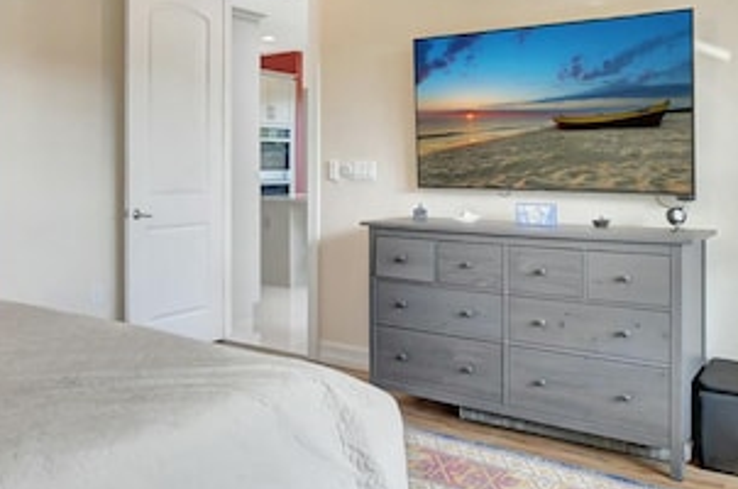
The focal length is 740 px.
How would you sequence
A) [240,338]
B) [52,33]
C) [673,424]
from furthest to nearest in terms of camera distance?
[240,338] → [52,33] → [673,424]

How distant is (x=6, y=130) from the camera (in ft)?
12.6

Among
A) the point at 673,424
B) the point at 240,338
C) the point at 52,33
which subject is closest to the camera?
the point at 673,424

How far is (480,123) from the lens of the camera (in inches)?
147

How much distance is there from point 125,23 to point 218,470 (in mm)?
3377

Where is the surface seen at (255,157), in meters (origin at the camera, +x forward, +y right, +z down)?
(5.57, -0.86, -0.67)

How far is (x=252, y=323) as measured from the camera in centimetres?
550

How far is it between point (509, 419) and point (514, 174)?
1156 millimetres

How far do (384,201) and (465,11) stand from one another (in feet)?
3.73

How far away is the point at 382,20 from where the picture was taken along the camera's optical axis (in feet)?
13.4

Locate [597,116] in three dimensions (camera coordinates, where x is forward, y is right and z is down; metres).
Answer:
(3.36, 1.05, -0.60)

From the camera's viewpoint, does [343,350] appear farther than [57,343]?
Yes

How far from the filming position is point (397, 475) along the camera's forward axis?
6.49ft

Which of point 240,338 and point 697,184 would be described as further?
point 240,338

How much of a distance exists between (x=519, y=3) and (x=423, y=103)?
2.33 feet

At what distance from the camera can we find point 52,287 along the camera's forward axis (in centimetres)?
415

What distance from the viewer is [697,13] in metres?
3.14

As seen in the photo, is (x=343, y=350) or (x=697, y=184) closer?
(x=697, y=184)

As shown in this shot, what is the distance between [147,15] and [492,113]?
209 centimetres

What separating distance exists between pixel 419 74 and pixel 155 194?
171 centimetres

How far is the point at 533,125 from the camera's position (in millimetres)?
3570

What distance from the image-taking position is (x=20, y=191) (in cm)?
395

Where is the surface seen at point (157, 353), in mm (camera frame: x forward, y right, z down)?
(2061, -576, 288)
